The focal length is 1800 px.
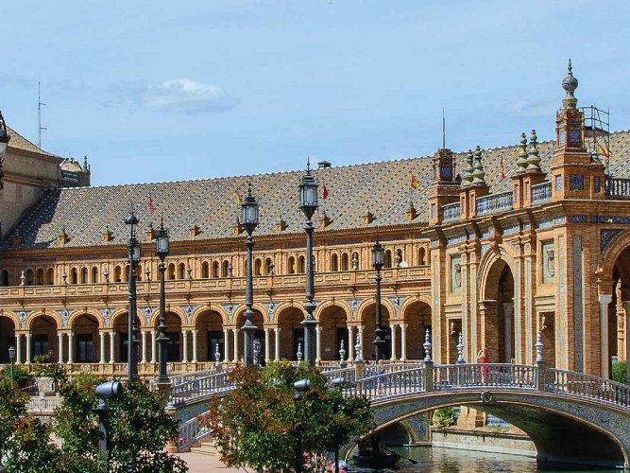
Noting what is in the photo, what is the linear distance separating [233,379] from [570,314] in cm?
1937

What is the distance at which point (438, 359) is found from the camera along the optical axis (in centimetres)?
7738

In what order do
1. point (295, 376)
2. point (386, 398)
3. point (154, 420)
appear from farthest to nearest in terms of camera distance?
point (386, 398) > point (295, 376) > point (154, 420)

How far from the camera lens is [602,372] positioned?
63.2 metres

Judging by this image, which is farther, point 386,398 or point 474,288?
point 474,288

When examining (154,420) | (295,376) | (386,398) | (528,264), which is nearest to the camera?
(154,420)

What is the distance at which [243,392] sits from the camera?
44.0 metres

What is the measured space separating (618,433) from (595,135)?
22205 mm

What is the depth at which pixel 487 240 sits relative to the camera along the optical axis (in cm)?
7144

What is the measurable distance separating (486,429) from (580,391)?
13.0m

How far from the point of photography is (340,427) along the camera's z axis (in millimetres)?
43563

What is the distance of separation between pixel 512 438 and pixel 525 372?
32.9 feet

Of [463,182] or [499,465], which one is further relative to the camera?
[463,182]

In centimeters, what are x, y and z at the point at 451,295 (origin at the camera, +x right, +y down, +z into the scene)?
(582, 251, 7656)

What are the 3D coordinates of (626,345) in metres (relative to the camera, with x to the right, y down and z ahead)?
(11.54, 4.04, 66.69)

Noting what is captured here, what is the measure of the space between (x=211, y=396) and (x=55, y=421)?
22.3m

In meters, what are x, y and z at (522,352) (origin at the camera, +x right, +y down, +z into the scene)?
(7.77, 4.33, 67.31)

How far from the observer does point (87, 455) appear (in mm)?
36468

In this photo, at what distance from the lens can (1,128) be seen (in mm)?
43498

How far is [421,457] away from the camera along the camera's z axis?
6713 cm

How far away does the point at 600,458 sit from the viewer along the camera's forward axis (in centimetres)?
5913

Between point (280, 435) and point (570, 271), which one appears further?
point (570, 271)

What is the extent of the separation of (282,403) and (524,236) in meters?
27.0
